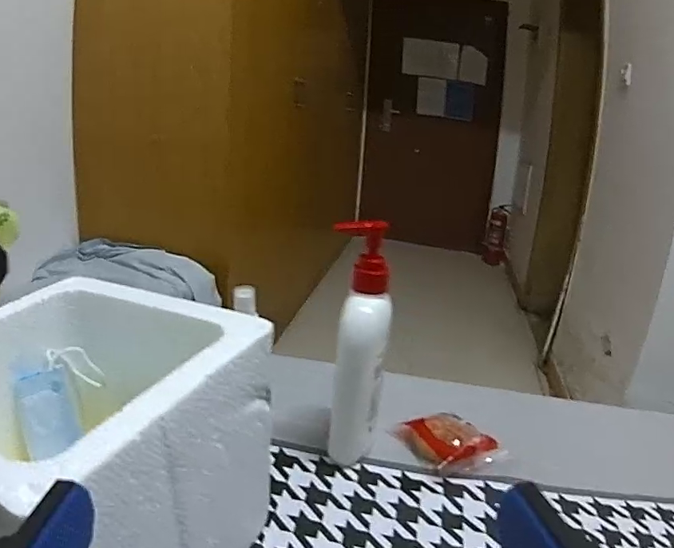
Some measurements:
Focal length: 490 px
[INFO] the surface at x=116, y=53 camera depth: 1.340 meters
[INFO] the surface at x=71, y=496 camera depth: 0.088 meters
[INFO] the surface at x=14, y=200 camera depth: 1.231 meters
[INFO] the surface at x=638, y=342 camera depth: 1.219 meters
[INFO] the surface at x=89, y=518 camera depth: 0.094 meters
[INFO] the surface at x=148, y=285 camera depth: 1.314 meters
